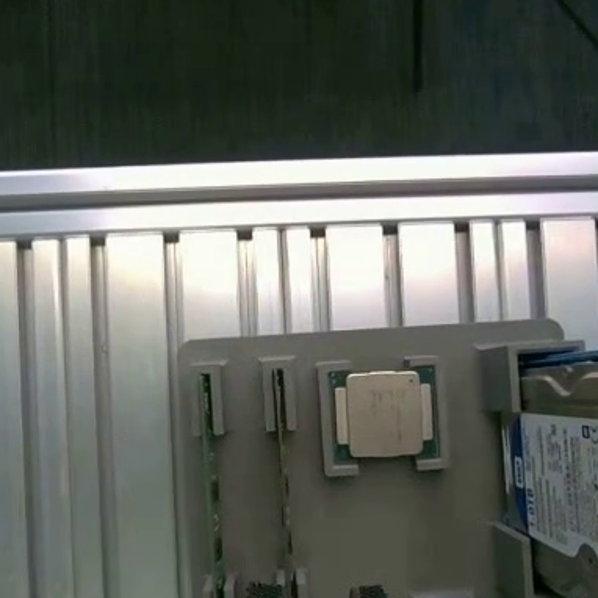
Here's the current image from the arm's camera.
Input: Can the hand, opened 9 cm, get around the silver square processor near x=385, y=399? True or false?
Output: true
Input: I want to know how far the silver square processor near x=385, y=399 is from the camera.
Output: 314 mm
